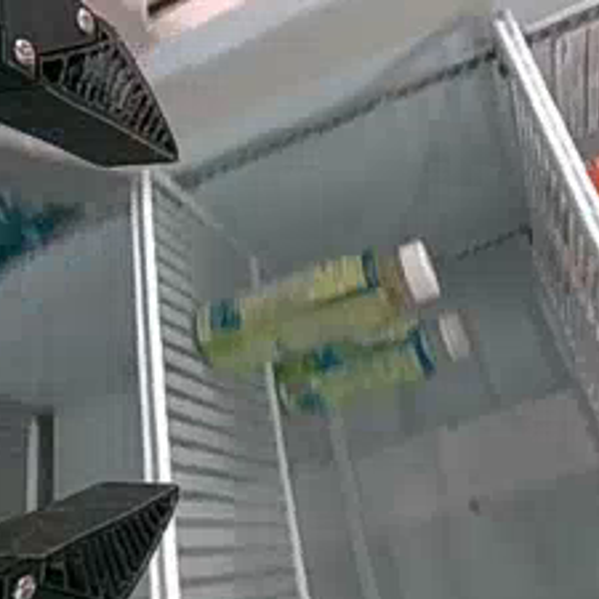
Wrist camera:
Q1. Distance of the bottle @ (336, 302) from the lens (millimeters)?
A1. 400 mm, roughly.

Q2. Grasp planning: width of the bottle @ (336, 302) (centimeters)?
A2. About 5.3 cm, judging by the image.

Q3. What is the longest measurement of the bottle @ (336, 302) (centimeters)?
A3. It measures roughly 17.8 cm.

